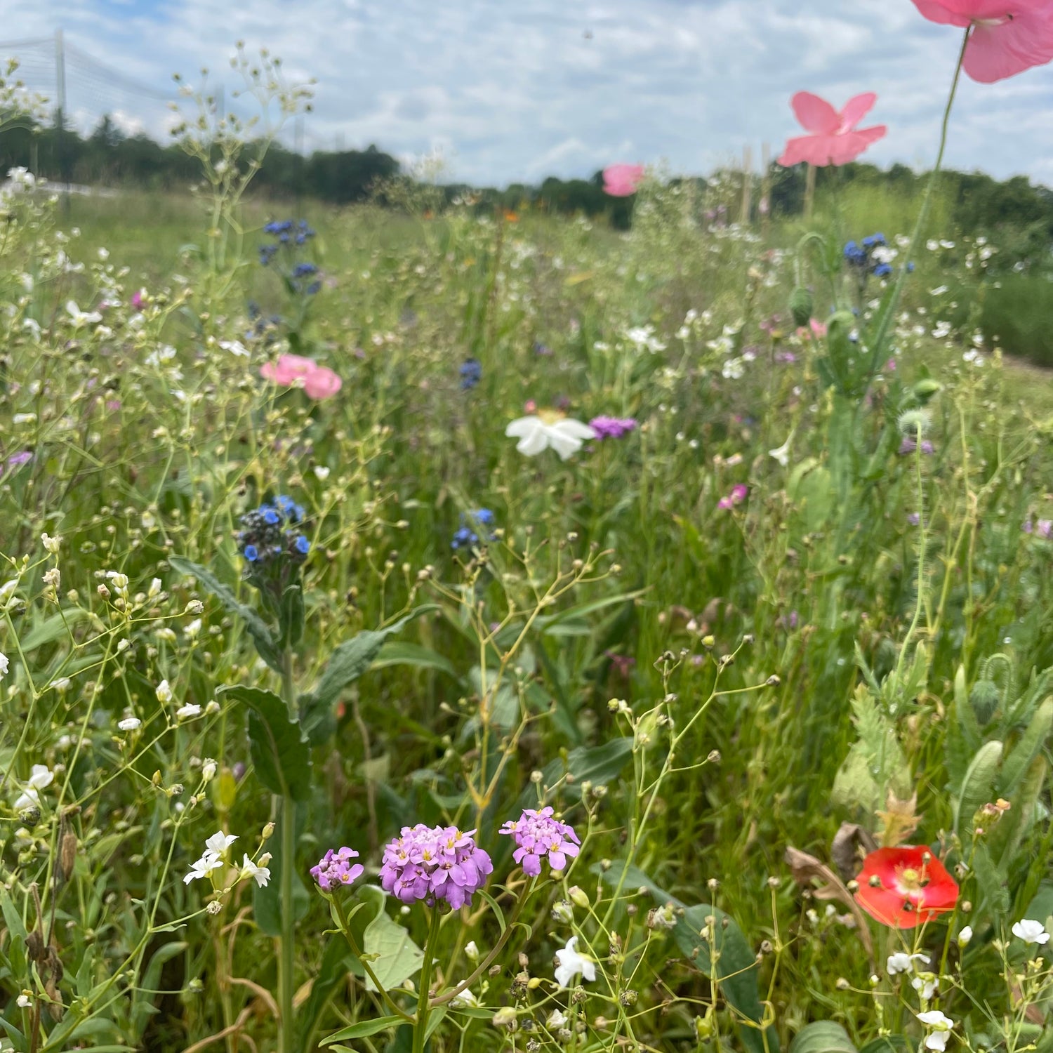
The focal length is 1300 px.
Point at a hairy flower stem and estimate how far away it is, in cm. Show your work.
Pixel: (918, 225)
Endpoints: (874, 371), (969, 29)
Size in pixels = sqrt((969 - 874)**2 + (371 - 29)**2) = 355 px
True size ~ 22.7 cm
Depth = focal length * true size / size in pixels = 1300 * 22.7 / 355 = 83.1 cm
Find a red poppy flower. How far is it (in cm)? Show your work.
Pixel: (905, 886)
Endpoints: (856, 880), (957, 891)
Size in pixels = sqrt((957 - 856)**2 + (891 - 880)**2) = 102 px
True size ~ 5.0 cm
Depth = focal length * true size / size in pixels = 1300 * 5.0 / 102 = 63.7 cm
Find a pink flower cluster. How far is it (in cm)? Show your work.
Pixel: (435, 865)
Endpoints: (382, 863), (493, 868)
Size in pixels = sqrt((493 - 382)**2 + (868 - 863)**2) = 111 px
True size ~ 4.0 cm
Depth = focal length * true size / size in pixels = 1300 * 4.0 / 111 = 46.8 cm
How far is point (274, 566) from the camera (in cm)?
62.7
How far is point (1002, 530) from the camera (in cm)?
91.3
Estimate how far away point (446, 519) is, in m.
1.13
